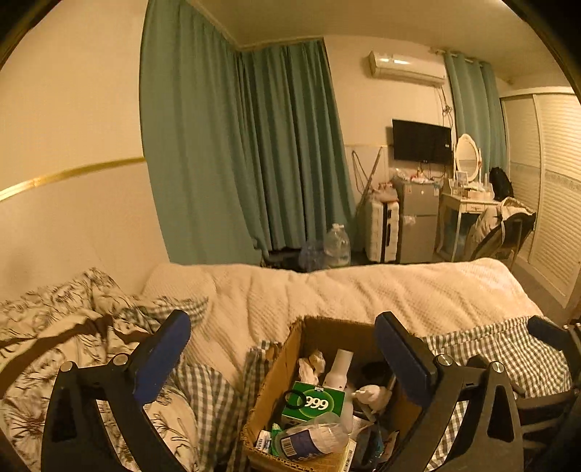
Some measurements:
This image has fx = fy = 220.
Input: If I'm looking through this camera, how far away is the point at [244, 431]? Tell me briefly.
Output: From the viewpoint of this photo, the point at [244, 431] is 19.8 centimetres away.
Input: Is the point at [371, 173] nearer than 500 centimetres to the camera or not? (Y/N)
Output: Y
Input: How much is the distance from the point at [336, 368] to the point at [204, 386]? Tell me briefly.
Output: As the crow flies, the point at [336, 368] to the point at [204, 386] is 24.9 centimetres.
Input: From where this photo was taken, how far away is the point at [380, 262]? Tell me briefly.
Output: The depth of the point at [380, 262] is 202.4 centimetres.
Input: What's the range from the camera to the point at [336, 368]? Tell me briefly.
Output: In this image, the depth of the point at [336, 368] is roughly 37.5 centimetres.
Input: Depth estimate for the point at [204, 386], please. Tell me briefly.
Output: From where the picture was taken, the point at [204, 386] is about 33.4 centimetres away.
